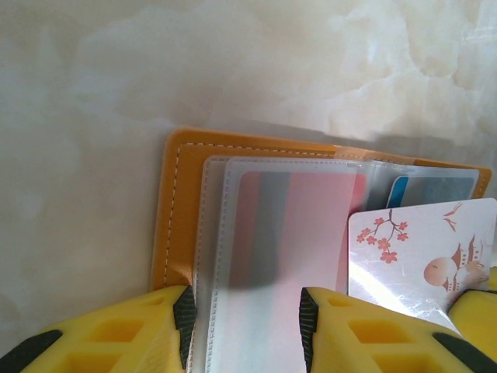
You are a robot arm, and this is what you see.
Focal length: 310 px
to get to the orange cover at 182,202, which way does the gripper go and how far on each axis Answer: Travel 0.7in left, 1.3in up and 0.1in forward.
